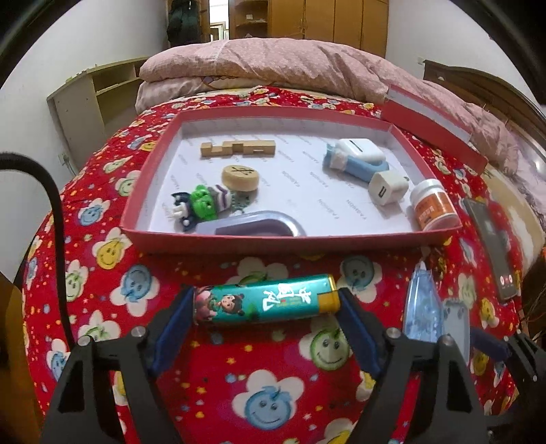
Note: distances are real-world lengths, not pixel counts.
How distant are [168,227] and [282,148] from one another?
142mm

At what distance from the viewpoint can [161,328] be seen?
0.07 metres

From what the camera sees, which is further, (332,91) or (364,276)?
(332,91)

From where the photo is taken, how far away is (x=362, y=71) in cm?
51.1

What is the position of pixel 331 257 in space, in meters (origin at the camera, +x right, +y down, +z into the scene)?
(0.048, 0.017, 0.144)

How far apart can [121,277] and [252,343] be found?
0.11 m

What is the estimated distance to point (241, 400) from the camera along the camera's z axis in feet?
0.30

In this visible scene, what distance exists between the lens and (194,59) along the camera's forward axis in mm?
488

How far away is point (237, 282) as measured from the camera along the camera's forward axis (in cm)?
13.3

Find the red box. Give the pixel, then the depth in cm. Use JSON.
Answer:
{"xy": [290, 241], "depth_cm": 12.1}

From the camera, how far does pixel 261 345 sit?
0.11 meters

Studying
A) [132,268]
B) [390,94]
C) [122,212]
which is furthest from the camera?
[390,94]

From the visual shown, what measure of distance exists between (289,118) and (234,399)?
272 millimetres

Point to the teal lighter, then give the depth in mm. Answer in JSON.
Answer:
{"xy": [266, 302], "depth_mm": 106}

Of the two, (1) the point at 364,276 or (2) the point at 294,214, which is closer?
(1) the point at 364,276

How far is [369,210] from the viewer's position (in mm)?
170

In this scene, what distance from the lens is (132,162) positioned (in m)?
0.20

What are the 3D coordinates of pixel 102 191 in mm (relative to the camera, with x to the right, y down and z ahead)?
(-175, -46, 174)

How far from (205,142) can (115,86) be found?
1.40 meters
